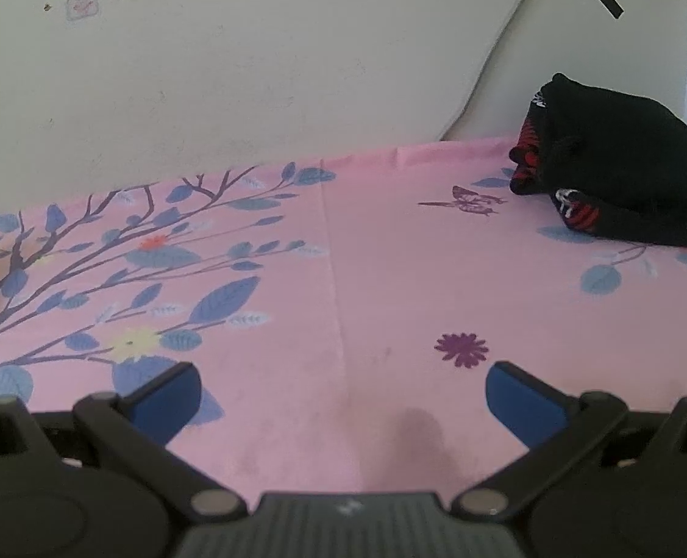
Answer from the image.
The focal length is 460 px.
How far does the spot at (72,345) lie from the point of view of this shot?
It's roughly 229 millimeters from the lens.

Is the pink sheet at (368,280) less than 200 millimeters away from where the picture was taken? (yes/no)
no

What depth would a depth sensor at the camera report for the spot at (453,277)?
I'd estimate 272 millimeters.

